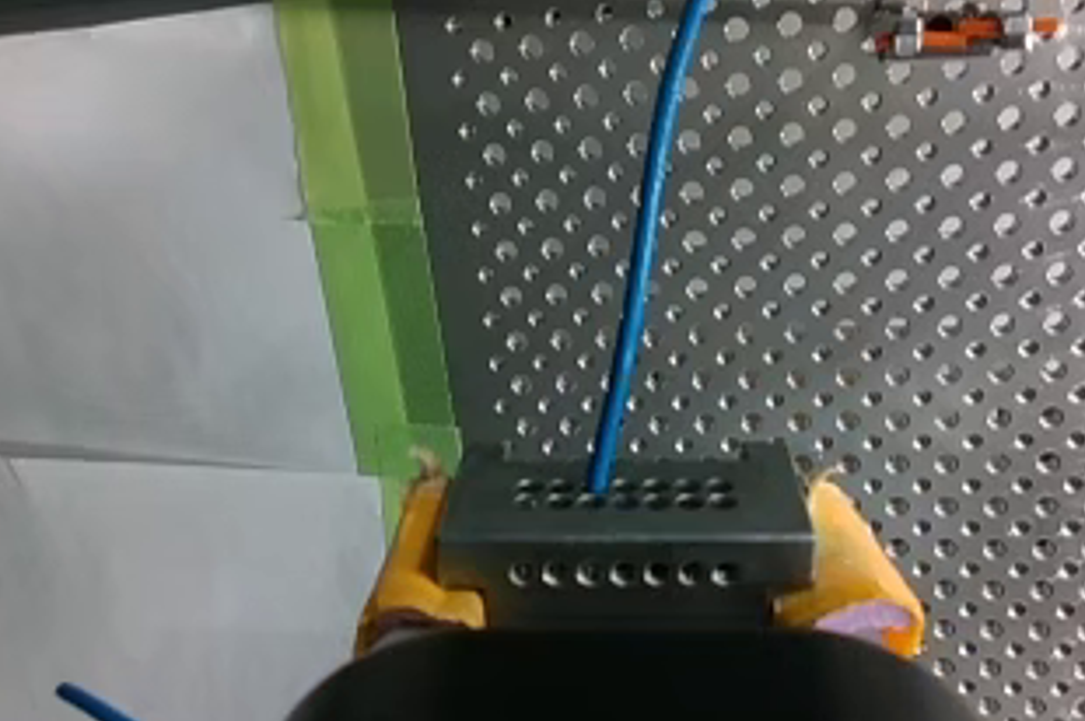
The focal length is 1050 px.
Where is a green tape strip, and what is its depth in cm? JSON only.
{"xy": [337, 19], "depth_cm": 42.2}
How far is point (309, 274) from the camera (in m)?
0.461
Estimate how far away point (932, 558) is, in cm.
46.1
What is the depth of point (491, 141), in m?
0.429
